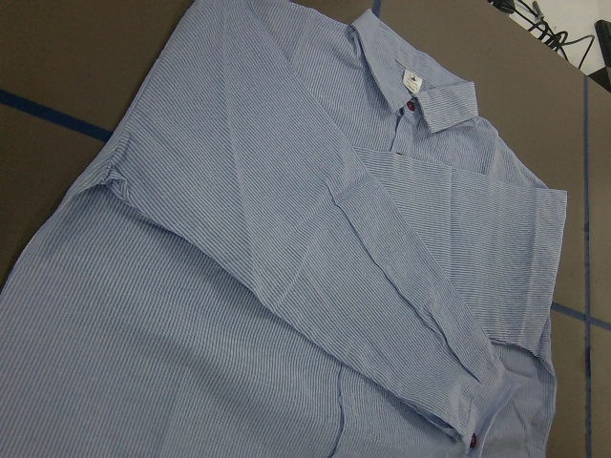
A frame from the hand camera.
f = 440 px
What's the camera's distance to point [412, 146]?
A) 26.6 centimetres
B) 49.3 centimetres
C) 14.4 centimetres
B
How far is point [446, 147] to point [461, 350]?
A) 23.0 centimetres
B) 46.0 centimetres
A
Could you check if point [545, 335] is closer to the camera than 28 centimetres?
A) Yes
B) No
B
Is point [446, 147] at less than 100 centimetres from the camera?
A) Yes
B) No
A
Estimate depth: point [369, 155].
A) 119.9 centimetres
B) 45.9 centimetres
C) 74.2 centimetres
B
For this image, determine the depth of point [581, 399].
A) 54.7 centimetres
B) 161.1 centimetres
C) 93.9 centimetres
A
